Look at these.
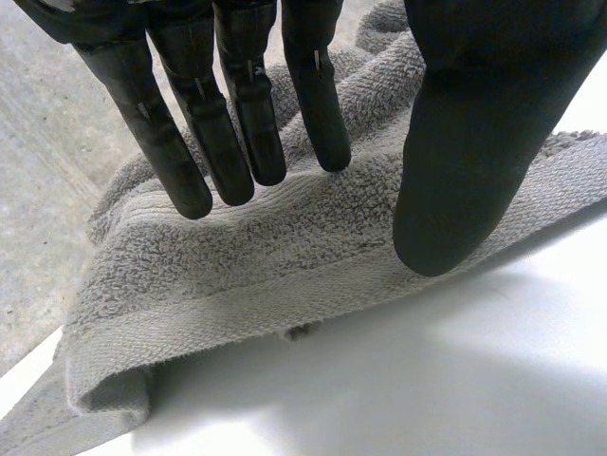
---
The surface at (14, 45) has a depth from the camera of 0.44 meters.
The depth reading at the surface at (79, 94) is 0.48 meters.
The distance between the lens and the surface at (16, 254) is 0.43 meters.
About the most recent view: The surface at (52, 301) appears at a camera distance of 0.45 meters.
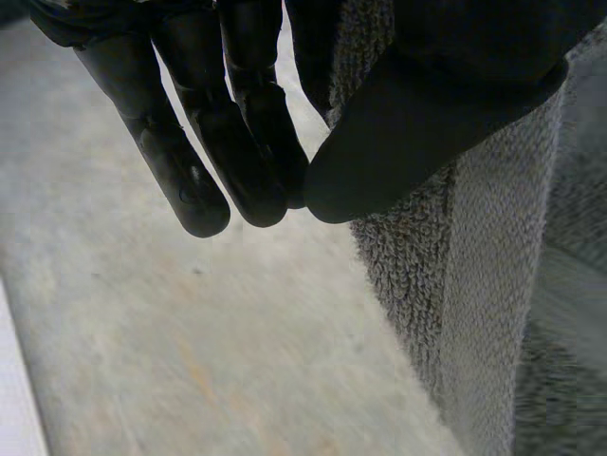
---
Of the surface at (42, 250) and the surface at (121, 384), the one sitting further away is the surface at (42, 250).
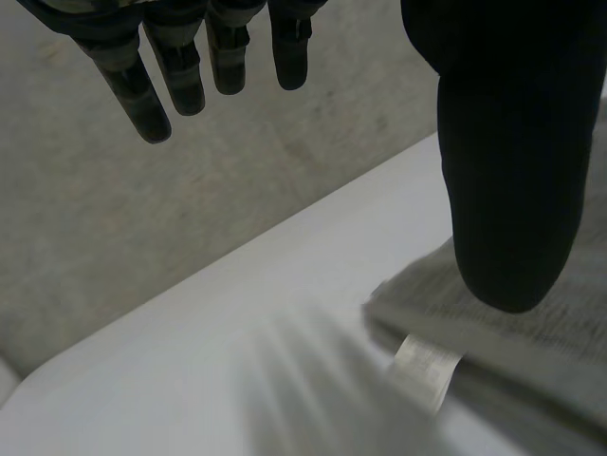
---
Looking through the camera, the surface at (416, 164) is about 0.65 meters away.
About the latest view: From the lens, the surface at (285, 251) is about 0.56 meters away.
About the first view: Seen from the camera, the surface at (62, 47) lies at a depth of 0.47 meters.
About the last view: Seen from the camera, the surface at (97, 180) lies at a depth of 0.60 meters.
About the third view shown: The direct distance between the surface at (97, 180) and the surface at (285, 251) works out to 0.33 meters.
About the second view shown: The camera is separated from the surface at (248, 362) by 0.54 meters.
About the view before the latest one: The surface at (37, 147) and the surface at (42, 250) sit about 0.26 meters from each other.
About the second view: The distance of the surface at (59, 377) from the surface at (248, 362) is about 0.30 meters.
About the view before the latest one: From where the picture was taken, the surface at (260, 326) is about 0.57 meters away.
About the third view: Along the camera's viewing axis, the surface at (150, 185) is 0.63 meters out.
